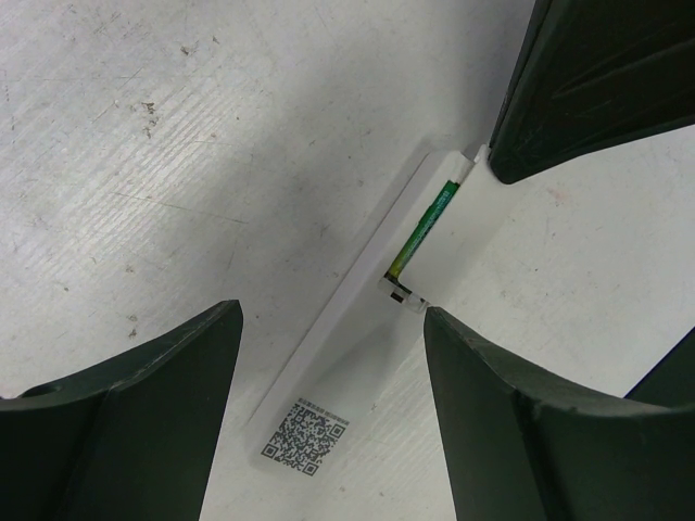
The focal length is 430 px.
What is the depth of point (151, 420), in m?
0.084
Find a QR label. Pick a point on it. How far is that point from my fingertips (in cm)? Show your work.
Where the fingertips would meet: at (330, 314), depth ~ 14.9 cm
QR label: at (307, 434), depth ~ 16.6 cm
Ahead = object depth - fingertip depth = 16.6 - 14.9 = 1.7 cm
Right of the fingertips ~ -1.0 cm
Down from the fingertips ~ 4.9 cm
Straight-line distance = sqrt(ahead**2 + right**2 + down**2) = sqrt(1.7**2 + (-1.0)**2 + 4.9**2) = 5.3 cm
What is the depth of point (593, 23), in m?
0.111
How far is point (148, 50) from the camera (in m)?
0.143
